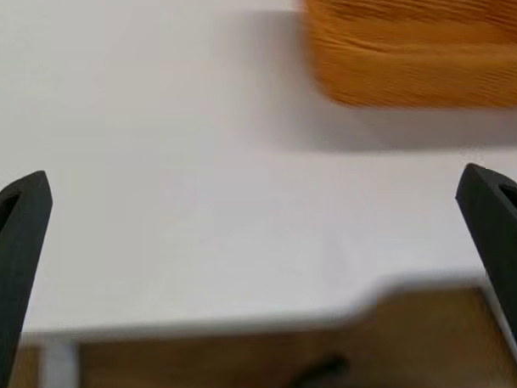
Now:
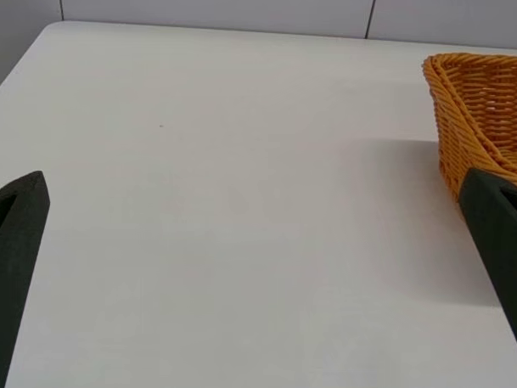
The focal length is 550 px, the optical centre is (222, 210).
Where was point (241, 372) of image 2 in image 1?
[125, 225]
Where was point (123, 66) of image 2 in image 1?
out of view
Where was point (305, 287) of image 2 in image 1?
[177, 152]
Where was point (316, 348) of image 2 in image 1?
[186, 201]
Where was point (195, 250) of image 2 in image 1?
[79, 127]
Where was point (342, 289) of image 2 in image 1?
[208, 151]
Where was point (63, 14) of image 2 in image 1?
out of view
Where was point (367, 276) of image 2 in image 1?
[229, 138]
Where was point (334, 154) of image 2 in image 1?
[203, 28]
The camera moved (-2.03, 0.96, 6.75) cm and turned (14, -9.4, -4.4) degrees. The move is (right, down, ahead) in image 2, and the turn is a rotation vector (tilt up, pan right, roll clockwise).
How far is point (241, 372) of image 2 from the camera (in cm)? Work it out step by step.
In image 1: (125, 225)
Lens distortion: small
Corrected for the turn = (125, 225) rotated by (-14, 9.4, 4.4) degrees = (209, 358)
Parallax in x = 209 - 241 = -32 px
Pixels from centre = 209 - 222 = -13 px
Depth = (focal length * move right - pixels from centre * move ahead) / parallax = (550 * (-2.03) - (-13) * 6.75) / (-32) = (-1116.5 - (-87.75)) / (-32) = -1028.75 / (-32) = 32.1 cm
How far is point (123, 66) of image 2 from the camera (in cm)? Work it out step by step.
In image 1: out of view, so can't triangulate
Depth ~ 61.3 cm
